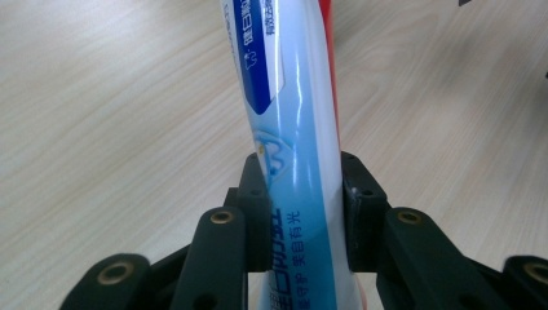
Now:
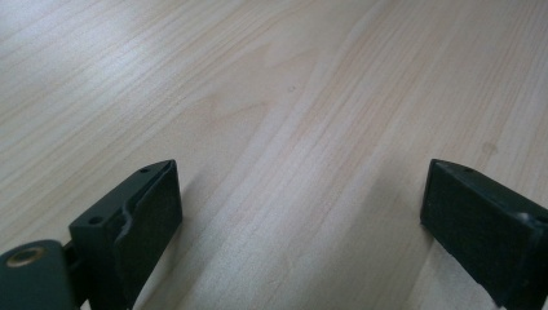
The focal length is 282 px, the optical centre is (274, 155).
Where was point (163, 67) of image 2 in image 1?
[217, 139]
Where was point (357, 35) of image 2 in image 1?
[349, 128]
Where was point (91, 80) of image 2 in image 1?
[169, 143]
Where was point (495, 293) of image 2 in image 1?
on the gripper
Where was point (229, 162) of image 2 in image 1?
hidden
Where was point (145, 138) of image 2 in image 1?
[207, 193]
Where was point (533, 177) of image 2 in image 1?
hidden
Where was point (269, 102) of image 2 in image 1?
hidden
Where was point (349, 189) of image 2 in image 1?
hidden
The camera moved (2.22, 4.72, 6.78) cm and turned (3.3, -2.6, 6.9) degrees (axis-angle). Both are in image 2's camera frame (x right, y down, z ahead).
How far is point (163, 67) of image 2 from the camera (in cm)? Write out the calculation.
In image 1: (217, 139)
Lens distortion: small
Without the rotation = (217, 139) rotated by (-3.3, 2.6, -6.9) degrees = (230, 161)
Disparity in y = 161 − 67 = 94 px
Pixels from centre = 161 − 155 = 6 px
Depth = (focal length × move down − pixels from centre × move ahead) / disparity = (282 × 4.72 − 6 × 6.78) / 94 = (1331.04 − 40.68) / 94 = 1290.36 / 94 = 13.7 cm
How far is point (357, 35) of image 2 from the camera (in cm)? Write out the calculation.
In image 1: (349, 128)
Lens distortion: small
Without the rotation = (349, 128) rotated by (-3.3, 2.6, -6.9) degrees = (360, 134)
Disparity in y = 134 − 35 = 99 px
Pixels from centre = 134 − 155 = -21 px
Depth = (focal length × move down − pixels from centre × move ahead) / disparity = (282 × 4.72 − (-21) × 6.78) / 99 = (1331.04 − (-142.38)) / 99 = 1473.42 / 99 = 14.9 cm
